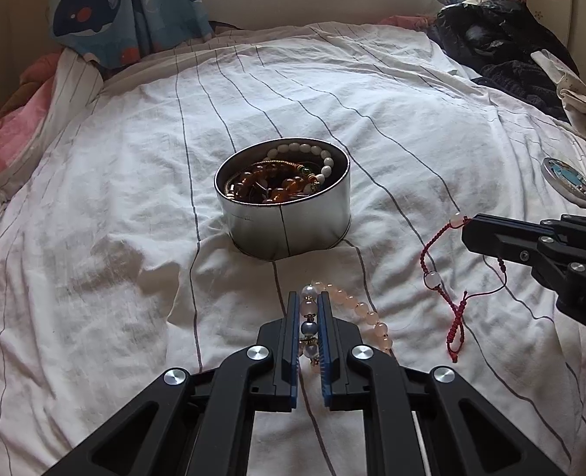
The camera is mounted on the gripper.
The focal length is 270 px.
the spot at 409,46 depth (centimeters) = 63.7
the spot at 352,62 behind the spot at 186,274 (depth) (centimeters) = 40.1
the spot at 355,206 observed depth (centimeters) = 21.2
